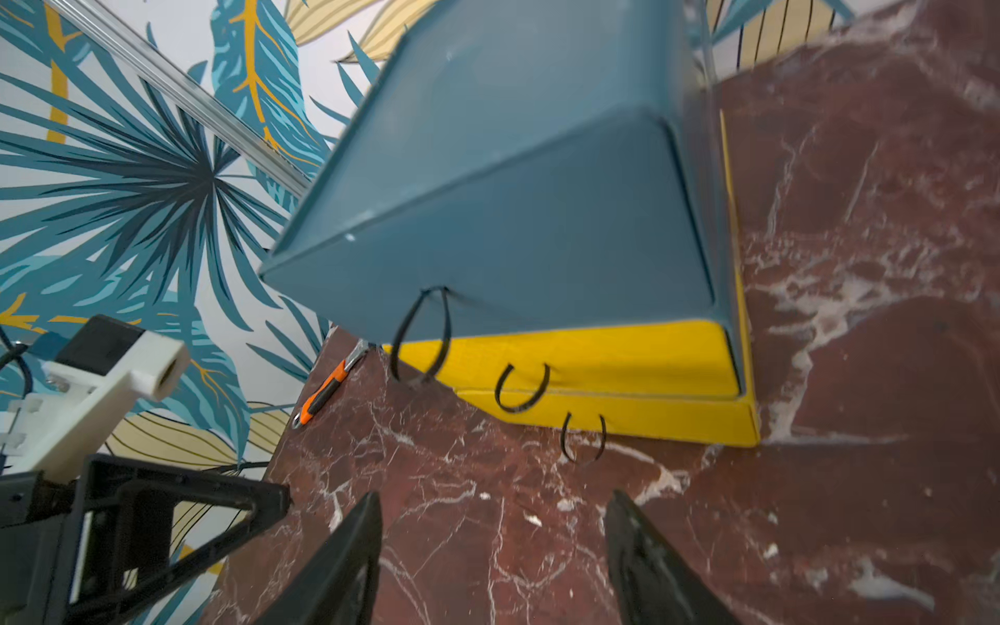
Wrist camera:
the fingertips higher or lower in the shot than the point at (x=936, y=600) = Higher
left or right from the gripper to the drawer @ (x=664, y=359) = Right
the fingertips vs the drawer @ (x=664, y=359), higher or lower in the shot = Lower
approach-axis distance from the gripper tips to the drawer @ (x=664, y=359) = 0.056 m
